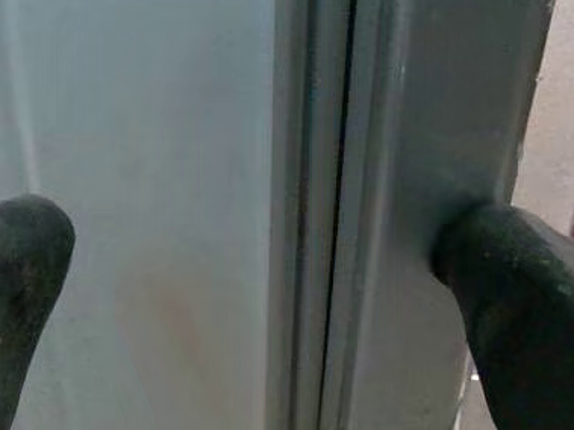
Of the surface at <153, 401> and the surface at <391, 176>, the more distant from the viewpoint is the surface at <153, 401>.
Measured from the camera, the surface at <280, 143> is 10.4 cm away.
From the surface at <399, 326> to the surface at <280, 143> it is 4.0 cm.
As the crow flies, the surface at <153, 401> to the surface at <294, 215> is 7.3 cm.
